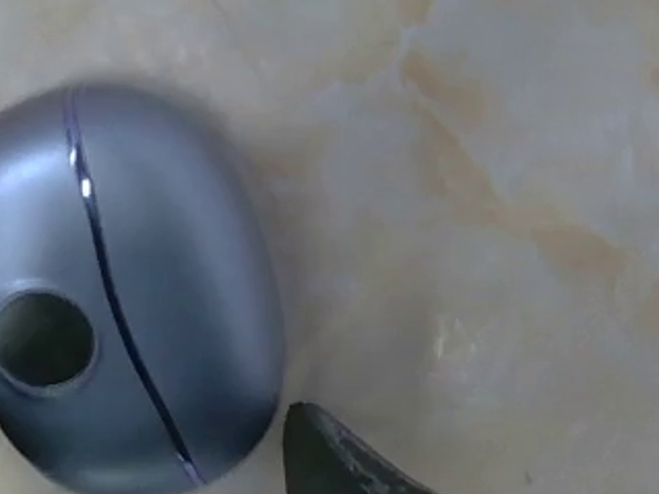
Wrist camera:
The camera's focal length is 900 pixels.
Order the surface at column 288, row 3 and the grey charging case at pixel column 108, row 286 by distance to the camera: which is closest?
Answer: The grey charging case at pixel column 108, row 286.
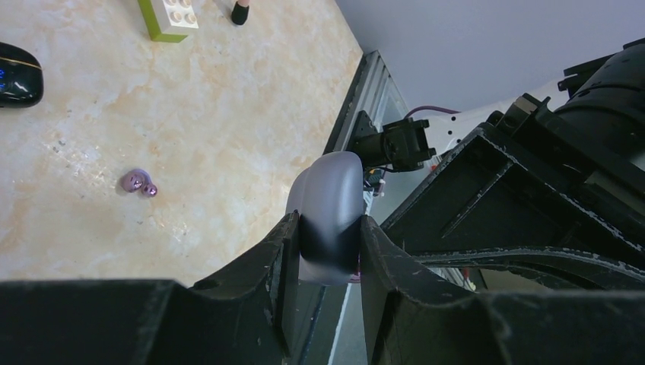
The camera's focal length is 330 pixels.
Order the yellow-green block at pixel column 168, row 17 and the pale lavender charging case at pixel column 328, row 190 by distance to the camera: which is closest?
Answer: The pale lavender charging case.
